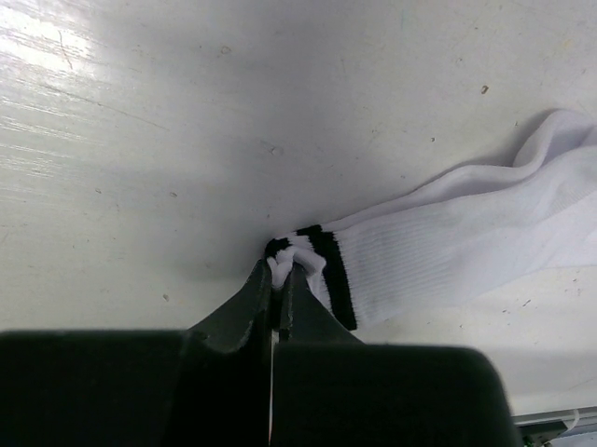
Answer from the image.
Please determine how far apart pixel column 126, row 245 and pixel column 363, row 88 are. Answer in inches. Round it.

Roughly 4 inches in a straight line.

I'm wondering how far pixel column 534, row 151 is from pixel column 492, row 252. Answer in inches. Round it.

It's about 2 inches.

What distance separates pixel column 126, row 245 from the camera (inches)? Round it.

It's roughly 5 inches from the lens.

Estimate depth: pixel column 534, row 151. Answer in inches. Round it.

Somewhere near 6 inches.

What distance is pixel column 101, row 161 from the camera at (inches)? Round it.

Its depth is about 4 inches.

how far is it pixel column 506, row 323 to pixel column 474, row 202
Answer in inches. Round it.

About 6 inches.

